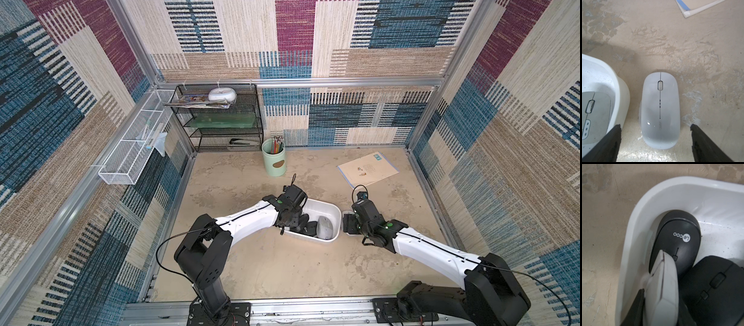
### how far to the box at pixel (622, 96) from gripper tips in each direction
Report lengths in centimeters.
Left by 4.3 centimetres, up by 1.5 centimetres, forward by 3.3 centimetres

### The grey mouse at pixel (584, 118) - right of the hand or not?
No

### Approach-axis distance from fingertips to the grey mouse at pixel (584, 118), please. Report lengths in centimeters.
3.0 centimetres

